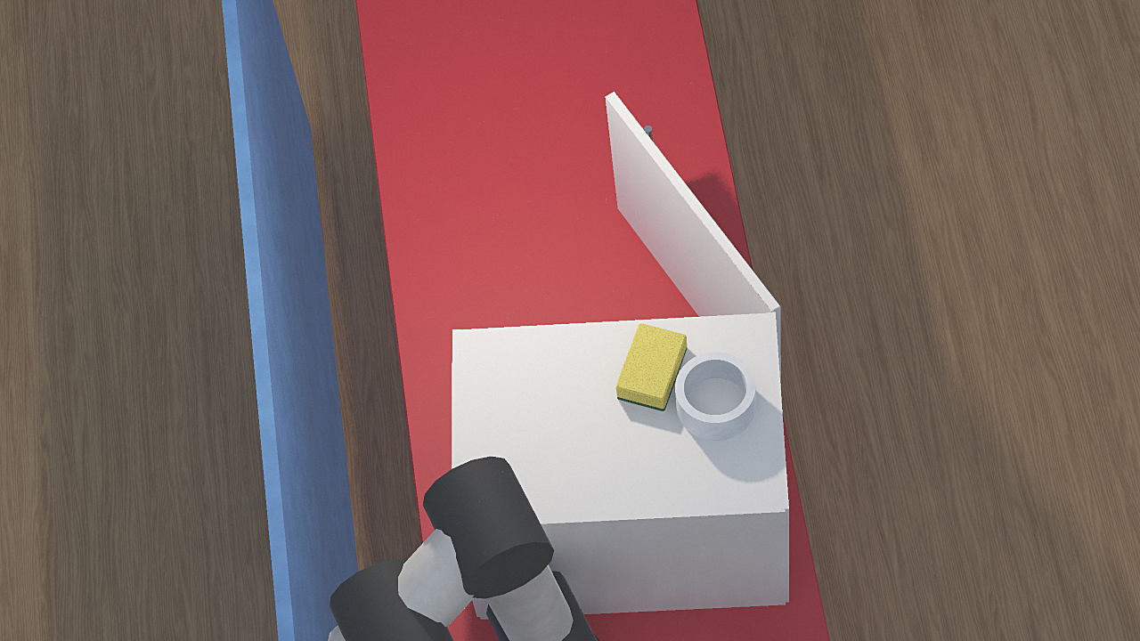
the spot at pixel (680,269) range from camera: 3.39 meters
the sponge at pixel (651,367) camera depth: 3.05 meters
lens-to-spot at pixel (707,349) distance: 3.09 meters
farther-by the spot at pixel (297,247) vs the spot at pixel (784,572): 0.78 meters
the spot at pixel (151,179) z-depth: 4.45 meters
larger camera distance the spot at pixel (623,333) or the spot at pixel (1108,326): The spot at pixel (1108,326)
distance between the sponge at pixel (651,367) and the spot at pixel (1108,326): 1.37 meters
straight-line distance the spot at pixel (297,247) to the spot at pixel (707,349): 1.02 meters
